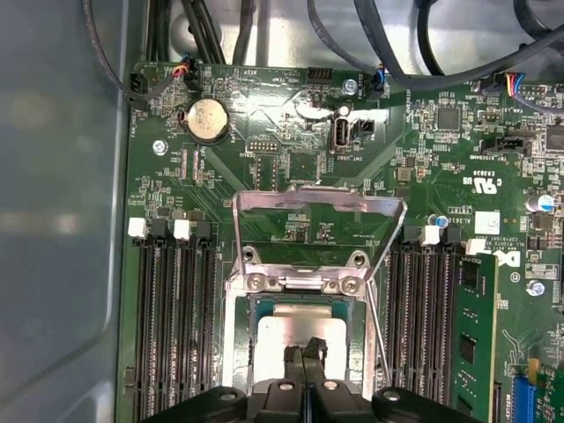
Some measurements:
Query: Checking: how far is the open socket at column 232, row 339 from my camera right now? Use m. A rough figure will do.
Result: Around 0.17 m.
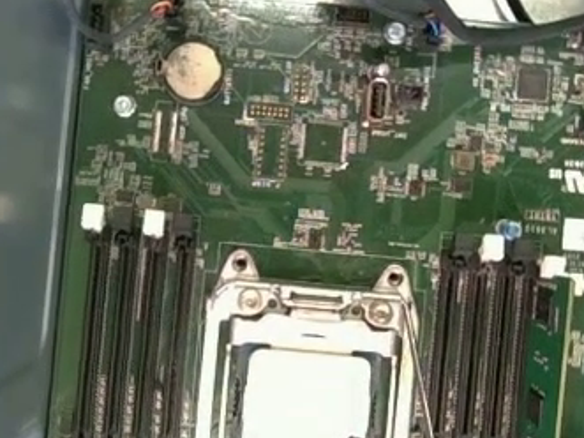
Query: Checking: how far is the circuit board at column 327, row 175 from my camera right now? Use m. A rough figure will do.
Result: Around 0.25 m.
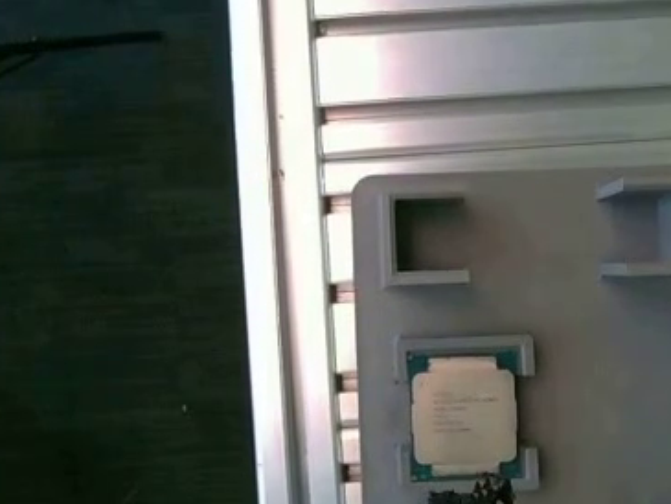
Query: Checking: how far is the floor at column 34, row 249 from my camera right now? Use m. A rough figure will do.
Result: Around 1.23 m.
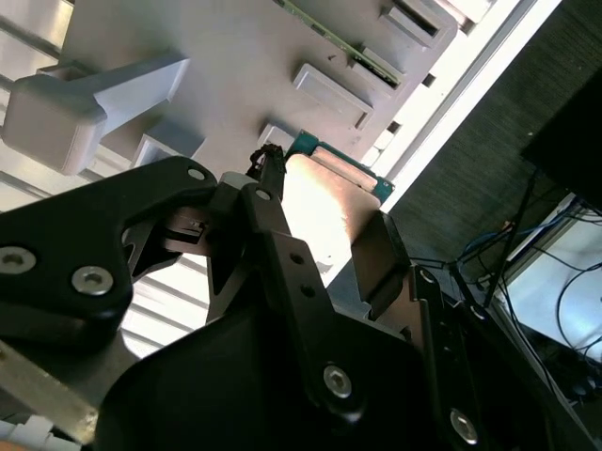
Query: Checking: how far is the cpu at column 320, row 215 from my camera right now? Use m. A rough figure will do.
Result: Around 0.15 m.
